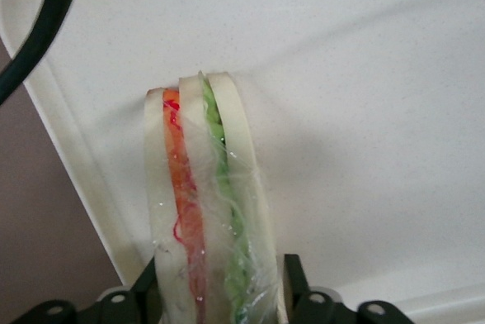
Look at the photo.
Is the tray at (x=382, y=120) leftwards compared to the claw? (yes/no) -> No.
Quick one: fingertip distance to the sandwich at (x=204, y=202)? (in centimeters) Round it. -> 5
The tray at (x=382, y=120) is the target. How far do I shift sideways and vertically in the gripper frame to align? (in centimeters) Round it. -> 8 to the right / 7 up
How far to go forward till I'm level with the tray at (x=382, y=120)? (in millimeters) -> 20
